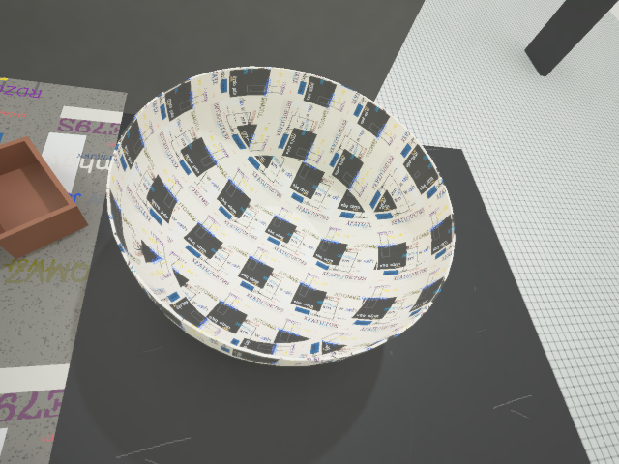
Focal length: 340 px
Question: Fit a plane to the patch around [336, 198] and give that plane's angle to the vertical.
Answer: about 46°

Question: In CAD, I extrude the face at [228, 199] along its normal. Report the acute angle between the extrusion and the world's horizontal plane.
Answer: about 55°

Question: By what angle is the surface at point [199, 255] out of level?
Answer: about 35°

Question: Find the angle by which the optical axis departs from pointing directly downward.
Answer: about 33°

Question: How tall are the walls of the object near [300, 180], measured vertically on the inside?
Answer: about 5 inches

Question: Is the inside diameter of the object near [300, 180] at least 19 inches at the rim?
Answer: no

